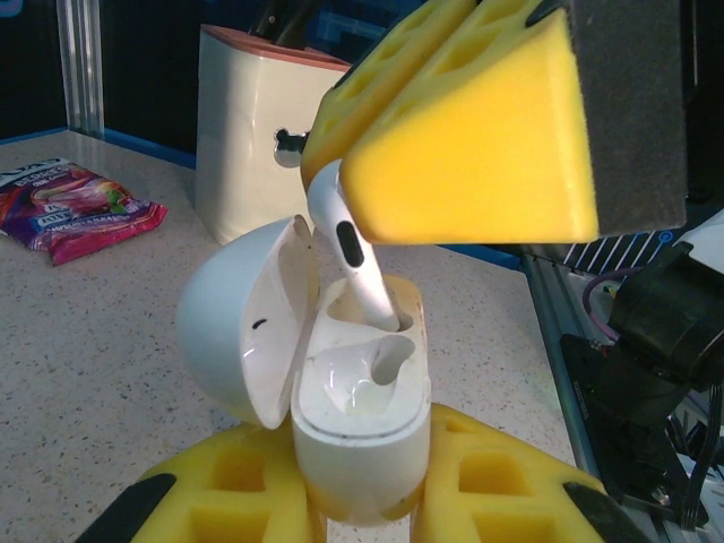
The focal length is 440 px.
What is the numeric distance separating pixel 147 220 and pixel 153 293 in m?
0.110

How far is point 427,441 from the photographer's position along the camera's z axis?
6.2 centimetres

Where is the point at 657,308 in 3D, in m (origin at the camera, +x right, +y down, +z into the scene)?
(0.215, 0.027, 0.317)

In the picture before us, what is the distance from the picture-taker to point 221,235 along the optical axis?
476 mm

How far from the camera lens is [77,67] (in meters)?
0.656

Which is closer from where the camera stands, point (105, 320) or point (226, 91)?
point (105, 320)

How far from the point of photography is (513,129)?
0.063 metres

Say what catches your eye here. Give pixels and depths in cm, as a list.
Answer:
- white charging case [364,421]: 5.8 cm
- domed lid [238,319]: 5.7 cm
- white earbud [345,232]: 7.3 cm

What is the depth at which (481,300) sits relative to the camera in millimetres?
515

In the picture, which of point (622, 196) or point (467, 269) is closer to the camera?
point (622, 196)

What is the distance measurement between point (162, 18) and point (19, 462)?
0.617 m

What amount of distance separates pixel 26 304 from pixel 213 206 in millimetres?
196

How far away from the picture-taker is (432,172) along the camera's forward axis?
0.067 m

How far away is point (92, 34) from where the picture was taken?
2.115ft

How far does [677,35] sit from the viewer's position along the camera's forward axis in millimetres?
75

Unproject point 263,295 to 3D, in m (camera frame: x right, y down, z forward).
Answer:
(-0.015, 0.004, 0.065)

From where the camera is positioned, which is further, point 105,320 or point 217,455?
point 105,320

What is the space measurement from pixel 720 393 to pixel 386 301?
37.9cm
